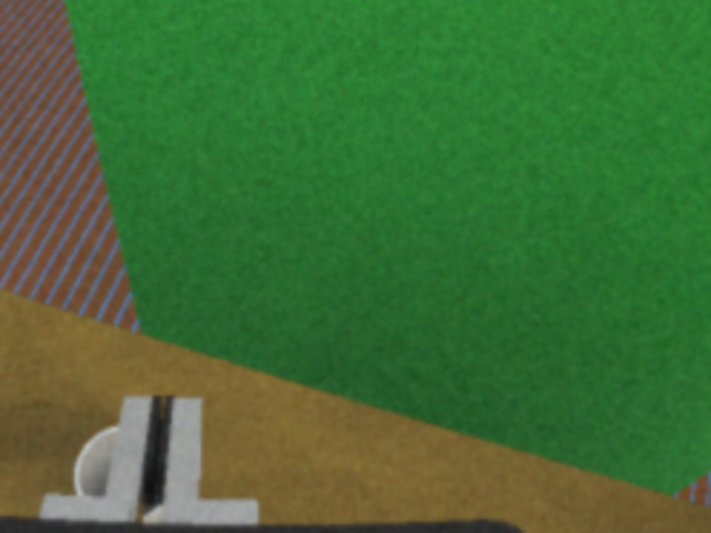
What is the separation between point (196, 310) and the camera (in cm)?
129.0

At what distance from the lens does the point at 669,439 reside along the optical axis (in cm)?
121.3

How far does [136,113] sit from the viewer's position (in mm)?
905

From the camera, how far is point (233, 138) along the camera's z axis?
0.905m

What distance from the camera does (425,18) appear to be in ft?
2.285

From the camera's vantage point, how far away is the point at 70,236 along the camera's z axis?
173.6 cm

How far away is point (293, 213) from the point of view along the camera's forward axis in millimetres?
997

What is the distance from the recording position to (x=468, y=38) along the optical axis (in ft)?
2.306

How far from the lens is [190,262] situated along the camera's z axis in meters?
1.164
